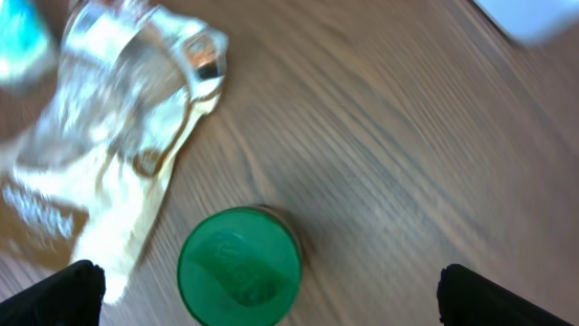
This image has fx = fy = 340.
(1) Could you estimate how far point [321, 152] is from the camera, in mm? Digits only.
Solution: 269
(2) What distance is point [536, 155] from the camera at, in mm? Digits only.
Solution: 264
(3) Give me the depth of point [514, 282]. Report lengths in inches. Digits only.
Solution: 10.0
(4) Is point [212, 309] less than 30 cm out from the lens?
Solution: Yes
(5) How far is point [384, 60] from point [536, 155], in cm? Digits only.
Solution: 13.7
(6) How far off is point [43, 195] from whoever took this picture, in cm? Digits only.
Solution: 23.5
